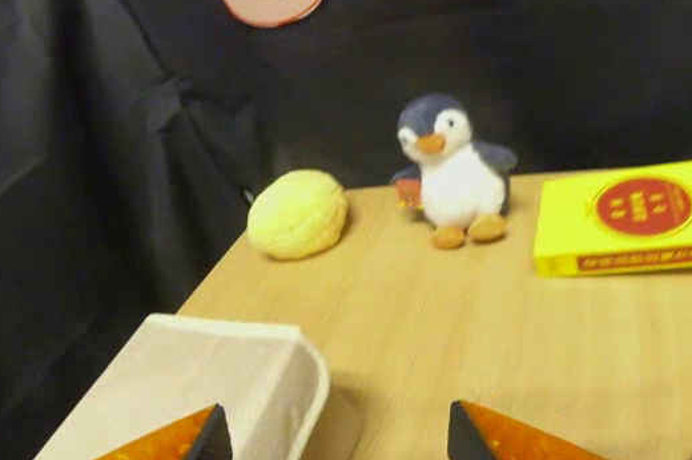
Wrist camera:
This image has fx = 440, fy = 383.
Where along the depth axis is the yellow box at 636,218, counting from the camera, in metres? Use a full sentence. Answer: In this image, the depth of the yellow box at 636,218 is roughly 0.431 metres.
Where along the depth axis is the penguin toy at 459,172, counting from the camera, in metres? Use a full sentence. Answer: In this image, the depth of the penguin toy at 459,172 is roughly 0.572 metres.
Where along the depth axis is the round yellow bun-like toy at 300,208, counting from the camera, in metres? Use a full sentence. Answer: In this image, the depth of the round yellow bun-like toy at 300,208 is roughly 0.659 metres.
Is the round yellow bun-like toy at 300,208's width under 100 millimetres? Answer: no
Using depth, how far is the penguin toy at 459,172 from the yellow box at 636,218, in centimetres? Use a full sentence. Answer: The Euclidean distance from the penguin toy at 459,172 to the yellow box at 636,218 measures 24.8 centimetres.
